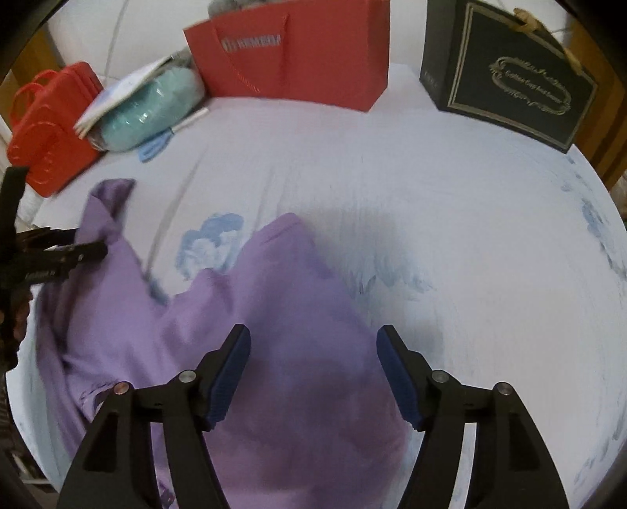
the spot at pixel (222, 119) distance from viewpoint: 27 cm.
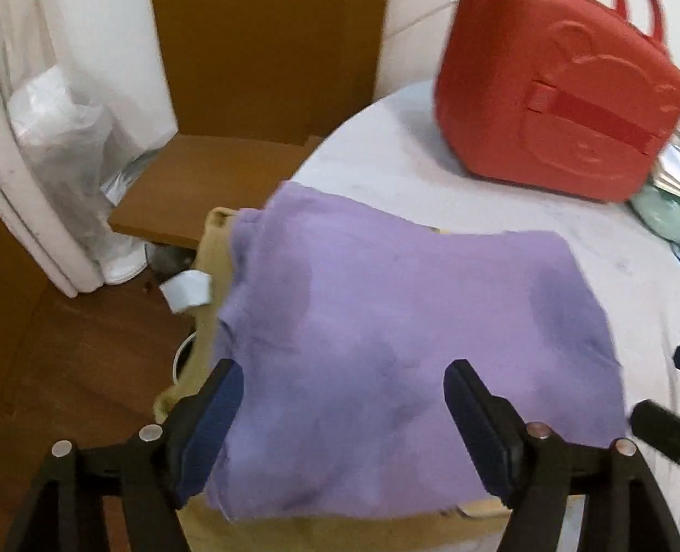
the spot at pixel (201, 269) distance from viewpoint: 19 cm.
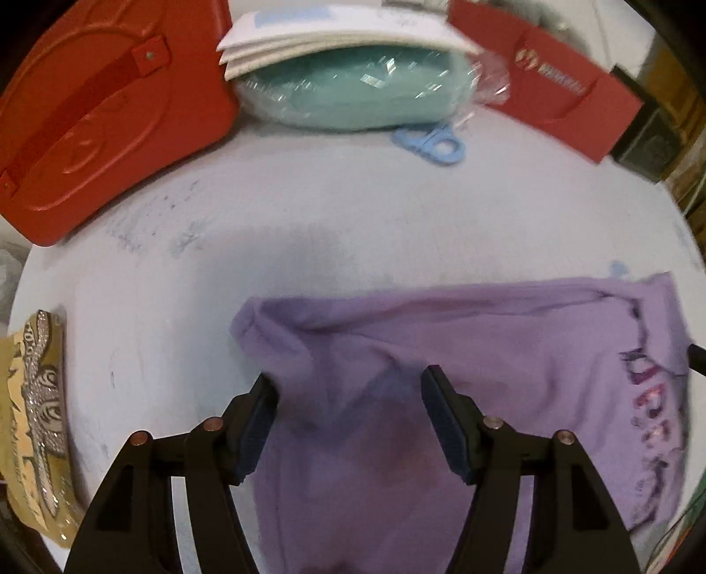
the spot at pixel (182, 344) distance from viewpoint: 15 cm.
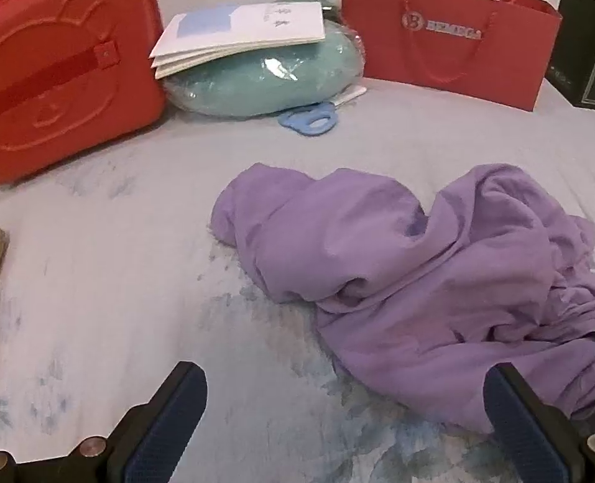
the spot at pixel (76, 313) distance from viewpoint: 29 cm.
